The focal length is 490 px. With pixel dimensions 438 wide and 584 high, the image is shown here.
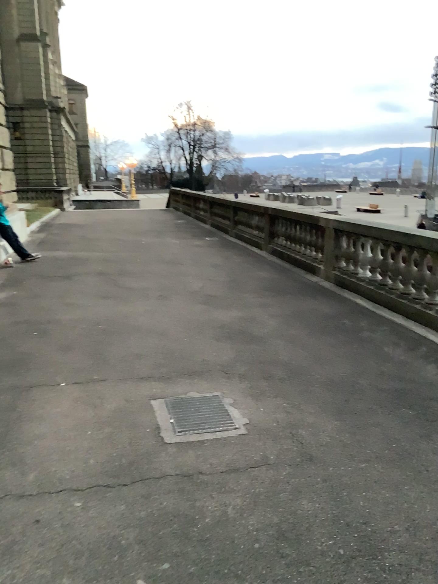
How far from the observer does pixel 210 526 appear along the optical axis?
2393 mm

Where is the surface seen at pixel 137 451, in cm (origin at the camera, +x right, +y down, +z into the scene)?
(-50, 103, 301)

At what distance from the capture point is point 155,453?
2998 millimetres

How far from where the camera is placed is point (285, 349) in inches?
190

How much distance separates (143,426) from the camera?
10.9 ft

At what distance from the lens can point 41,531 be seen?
2.33 m

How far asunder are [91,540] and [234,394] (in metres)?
1.75

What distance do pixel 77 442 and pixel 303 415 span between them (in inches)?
62.3

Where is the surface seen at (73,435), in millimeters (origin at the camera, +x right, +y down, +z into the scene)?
(-948, 981, 3172)

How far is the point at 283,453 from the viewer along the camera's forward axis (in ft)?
9.95

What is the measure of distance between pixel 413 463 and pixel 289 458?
76 centimetres

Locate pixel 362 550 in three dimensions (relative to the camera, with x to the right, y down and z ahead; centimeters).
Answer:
(68, 125, 229)

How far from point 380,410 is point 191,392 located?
4.76 feet

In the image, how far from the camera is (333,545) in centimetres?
231

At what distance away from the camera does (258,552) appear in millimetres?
2258

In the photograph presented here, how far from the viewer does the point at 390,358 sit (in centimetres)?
468
